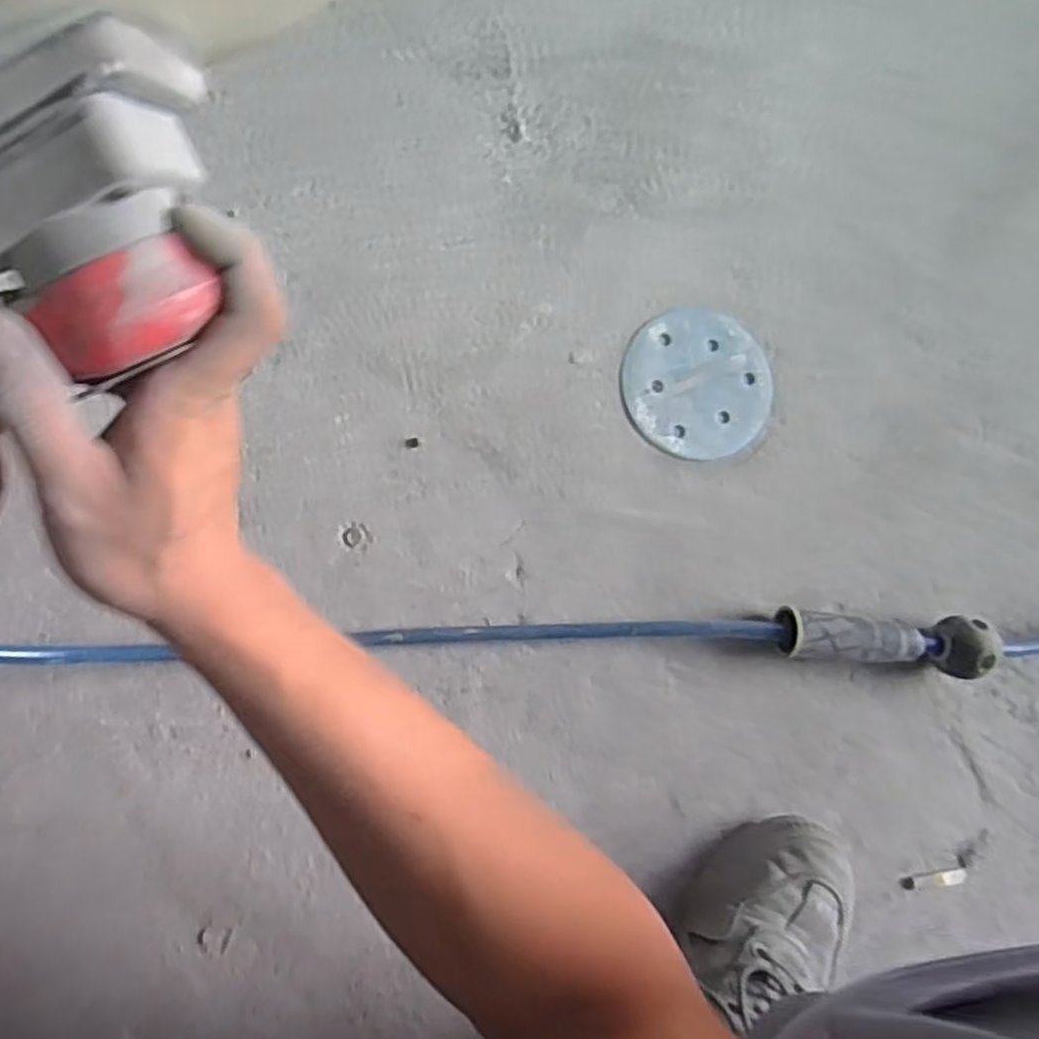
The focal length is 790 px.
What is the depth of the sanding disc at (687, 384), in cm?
61.7
